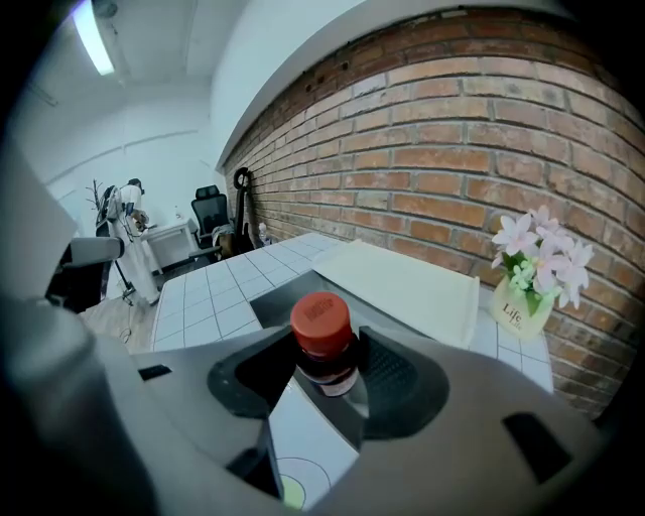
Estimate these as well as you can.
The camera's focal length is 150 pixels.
The small bottle at pixel (326, 347) is how far from the camera (cm)? Return JSON.
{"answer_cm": 7.2}
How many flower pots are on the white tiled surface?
There is one flower pot.
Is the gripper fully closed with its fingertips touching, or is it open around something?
Open around an object
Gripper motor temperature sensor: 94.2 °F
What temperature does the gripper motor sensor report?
94.2 °F
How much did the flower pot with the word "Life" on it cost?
The photo can't show what the flower pot cost.
